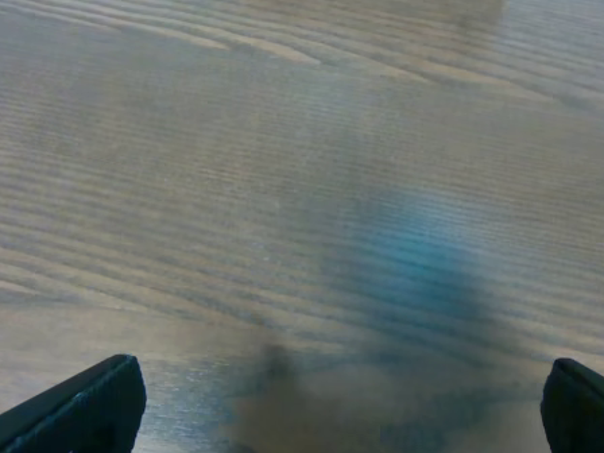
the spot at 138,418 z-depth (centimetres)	11.0
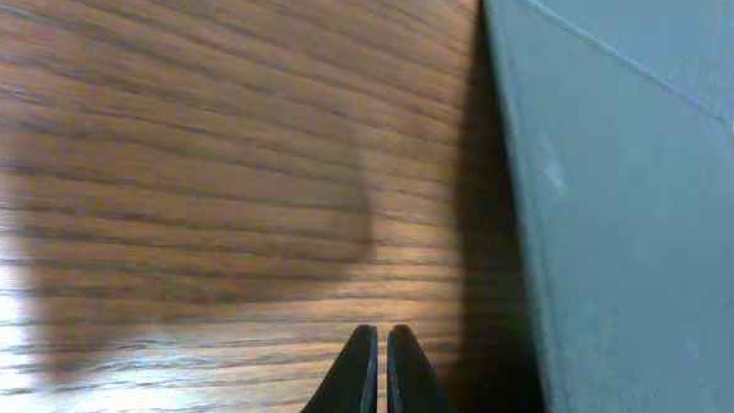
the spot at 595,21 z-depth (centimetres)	14.6
